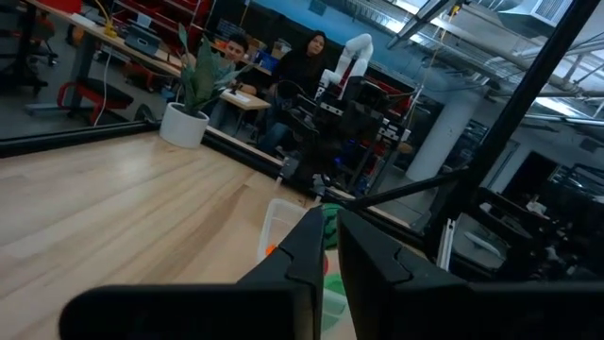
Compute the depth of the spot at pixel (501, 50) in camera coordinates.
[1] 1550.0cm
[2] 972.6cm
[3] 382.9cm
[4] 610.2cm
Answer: 3
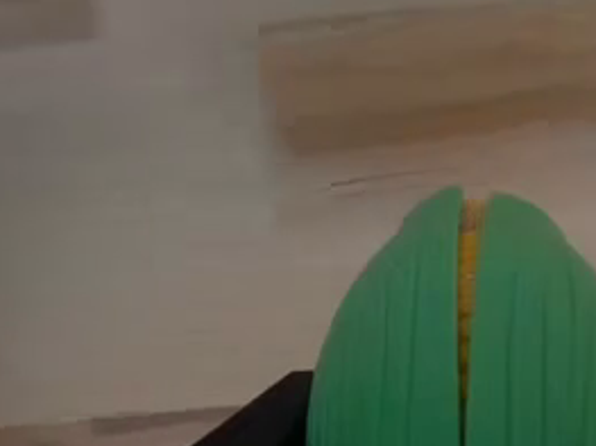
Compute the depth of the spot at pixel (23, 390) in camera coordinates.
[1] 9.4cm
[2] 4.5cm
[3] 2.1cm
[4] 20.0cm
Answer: 4
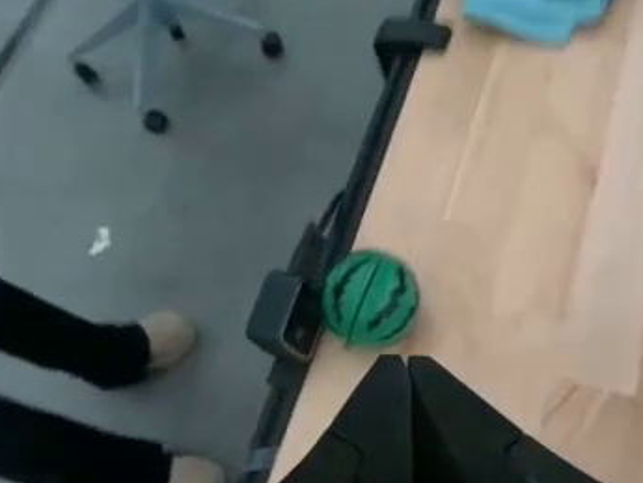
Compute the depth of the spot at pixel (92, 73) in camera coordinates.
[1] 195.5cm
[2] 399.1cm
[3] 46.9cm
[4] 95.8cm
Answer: 1
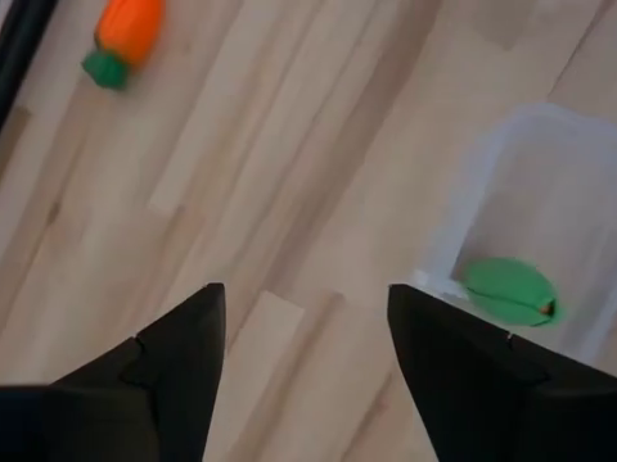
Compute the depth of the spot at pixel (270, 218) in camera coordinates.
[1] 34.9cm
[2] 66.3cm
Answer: 1
